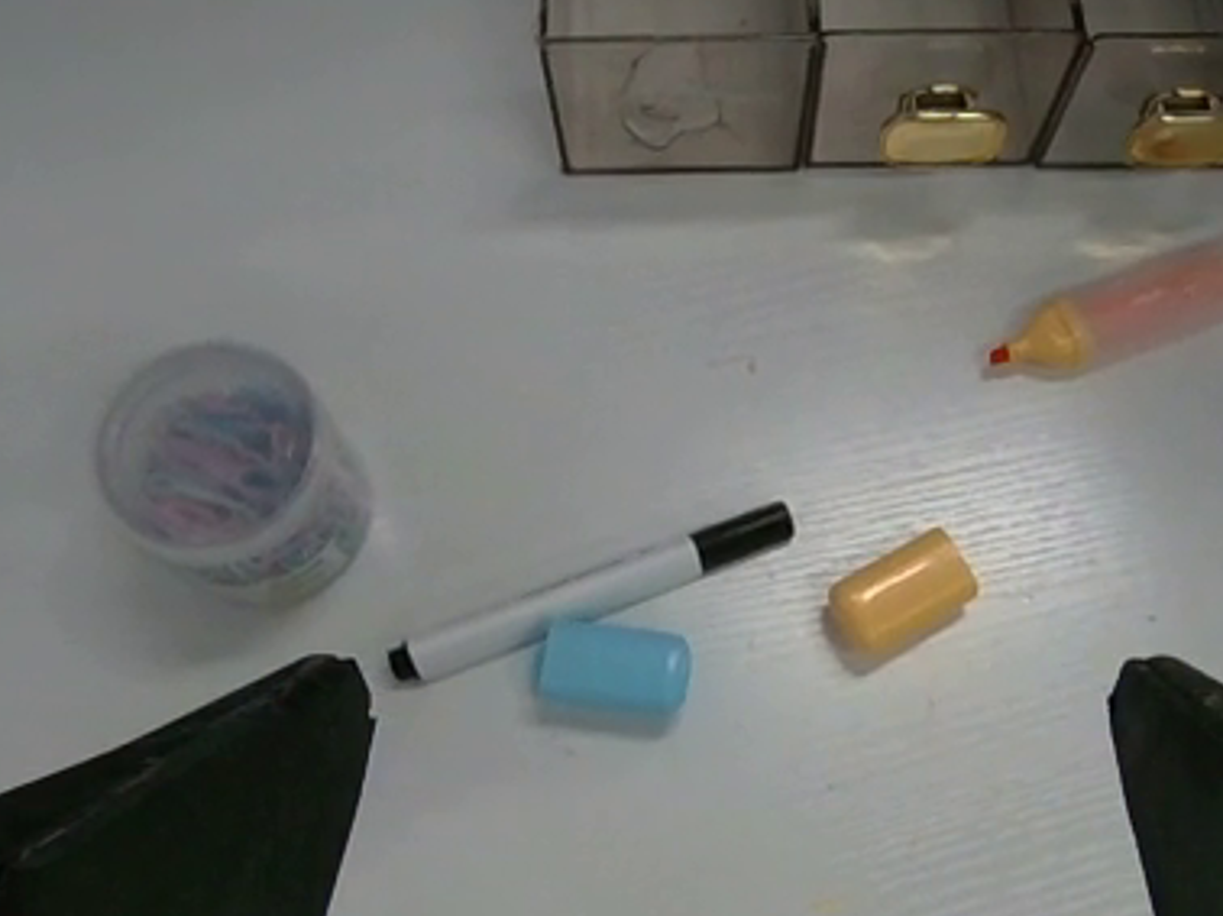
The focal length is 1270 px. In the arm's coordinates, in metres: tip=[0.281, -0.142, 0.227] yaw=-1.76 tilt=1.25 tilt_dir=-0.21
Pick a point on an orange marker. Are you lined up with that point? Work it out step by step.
Orange marker: at (1205, 283)
Where the gripper would land if it went straight down: (710, 878)
Gap right in the picture ~ 0.155 m
Gap up in the picture ~ 0.183 m
Picture right, in the arm's axes = (cos(yaw), sin(yaw)) = (cos(-1.76), sin(-1.76)) = (-0.188, -0.982)
Picture up, in the arm's axes = (-sin(yaw), cos(yaw)) = (0.982, -0.188)
Move = gap right * picture right + gap up * picture up = 0.155 * (-0.188, -0.982) + 0.183 * (0.982, -0.188) = (0.151, -0.187) m
Target = tip + move = (0.281, -0.142) + (0.151, -0.187) = (0.432, -0.329) m
Distance to move = sqrt(0.151**2 + (-0.187)**2) = 0.240 m
Lined up (within 0.02 m)? 0.240 >= 0.02, so no
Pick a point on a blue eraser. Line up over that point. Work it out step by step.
Blue eraser: at (593, 668)
Where the gripper would land if it went straight down: (710, 878)
Gap right in the picture ~ -0.033 m
Gap up in the picture ~ 0.054 m
Picture right, in the arm's axes = (cos(yaw), sin(yaw)) = (cos(-1.76), sin(-1.76)) = (-0.188, -0.982)
Picture up, in the arm's axes = (-sin(yaw), cos(yaw)) = (0.982, -0.188)
Move = gap right * picture right + gap up * picture up = -0.033 * (-0.188, -0.982) + 0.054 * (0.982, -0.188) = (0.059, 0.022) m
Target = tip + move = (0.281, -0.142) + (0.059, 0.022) = (0.340, -0.120) m
Distance to move = sqrt(0.059**2 + 0.022**2) = 0.063 m
Lined up before moving (within 0.02 m)? 0.063 >= 0.02, so no
